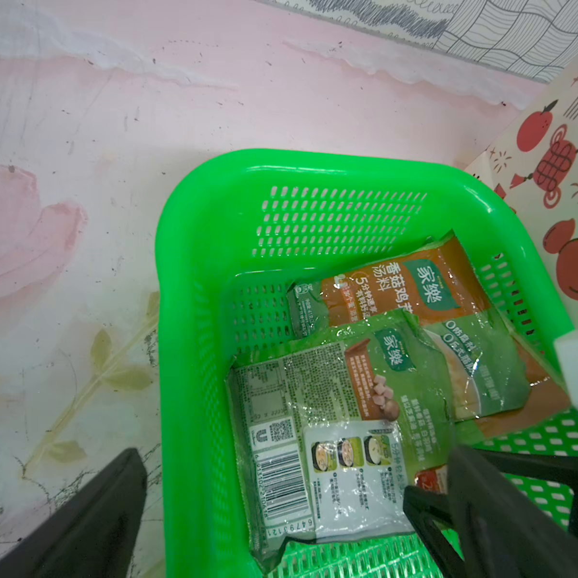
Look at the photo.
Input: Does the packet at (x=342, y=398) stretch wider than 8 centimeters?
Output: yes
Input: How wide should I open the fingers to get around the small barcode tag at (x=281, y=480)?
Output: About 2.9 centimeters, judging by the image.
Input: Give an estimate of the distance between the packet at (x=342, y=398) and the small barcode tag at (x=281, y=480).
Output: Somewhere around 6.2 centimeters.
